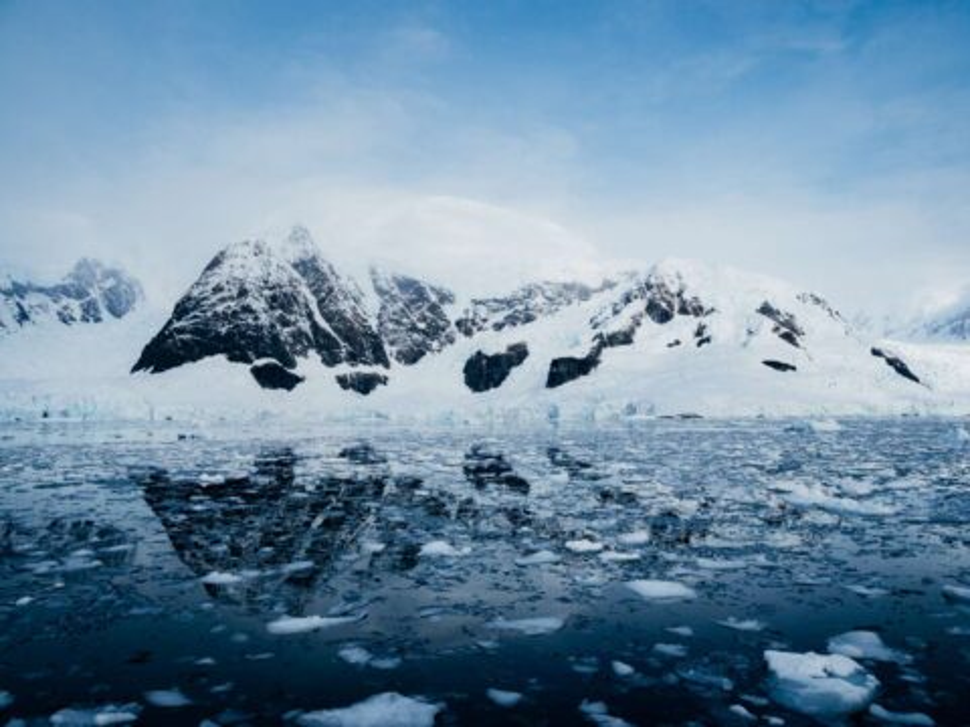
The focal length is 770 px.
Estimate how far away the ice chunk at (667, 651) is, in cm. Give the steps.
Endpoints: (653, 648), (687, 652)
True span: about 30.4 cm
Span in pixels = sqrt((687 - 653)^2 + (652 - 648)^2) = 34 px
Distance = focal length * true span / span in pixels = 770 * 30.4 / 34 = 688.5 cm
